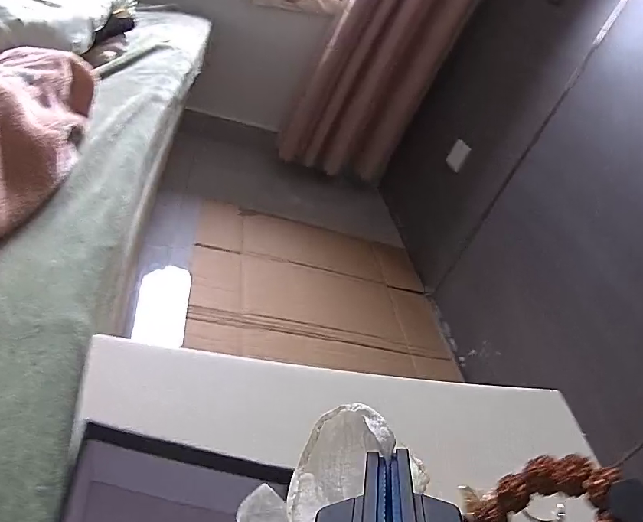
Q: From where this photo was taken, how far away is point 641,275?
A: I'd say 71.9 cm.
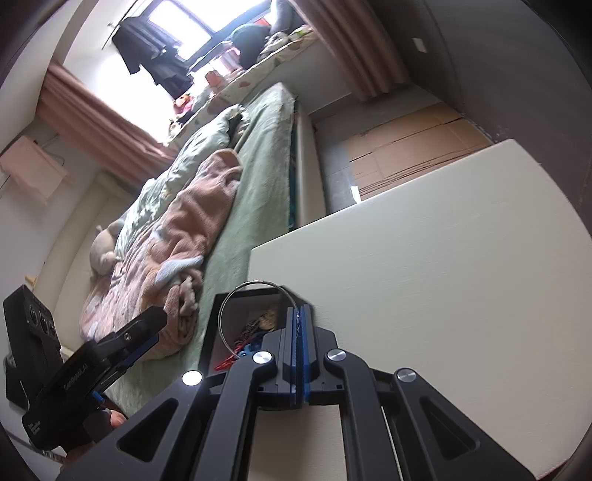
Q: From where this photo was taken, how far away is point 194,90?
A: I'd say 186.6 cm.
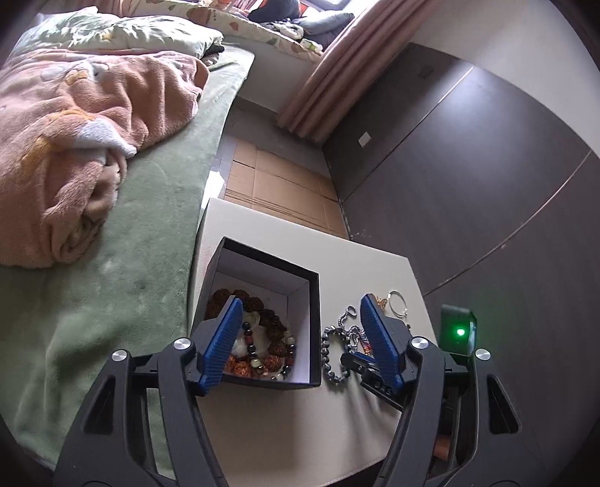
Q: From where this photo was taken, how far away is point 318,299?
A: I'd say 21.9 cm.
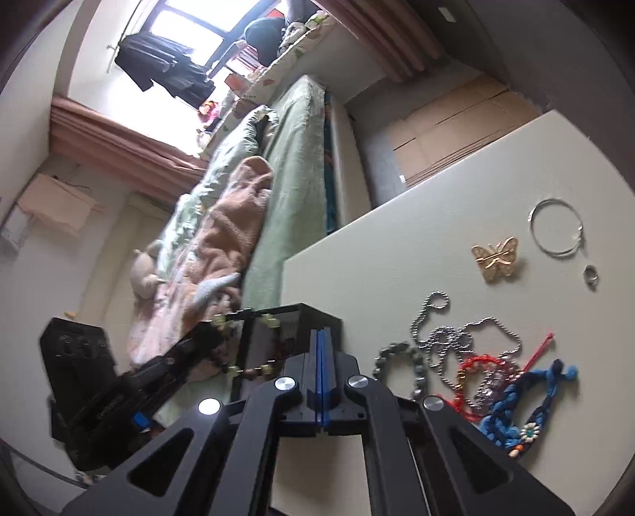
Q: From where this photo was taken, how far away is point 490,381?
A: I'd say 12.7 cm.
